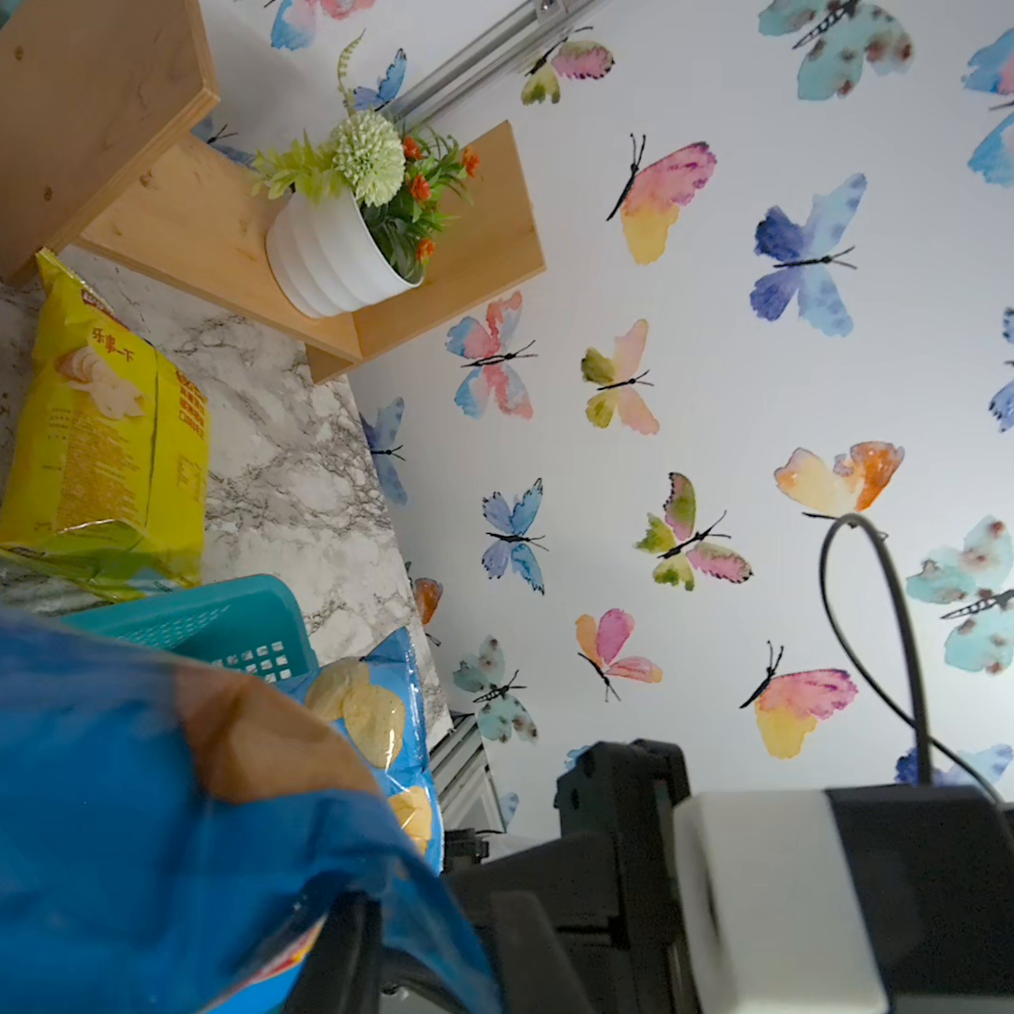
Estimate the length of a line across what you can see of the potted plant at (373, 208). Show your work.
Real size ≈ 16.4 cm
Edge pixels: (293, 143), (431, 256)
Apparent size = √((431 - 293)² + (256 - 143)²) = 178 px
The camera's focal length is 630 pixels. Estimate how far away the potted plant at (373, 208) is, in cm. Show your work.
Distance from the camera = focal length × real size / apparent size = 630 × 16.4 / 178 = 58.0 cm
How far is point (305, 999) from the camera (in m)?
0.071
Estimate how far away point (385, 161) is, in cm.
51.9
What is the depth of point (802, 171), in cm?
64.0
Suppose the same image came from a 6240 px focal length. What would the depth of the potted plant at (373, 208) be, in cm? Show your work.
Distance from the camera = focal length × real size / apparent size = 6240 × 16.4 / 178 = 574.9 cm
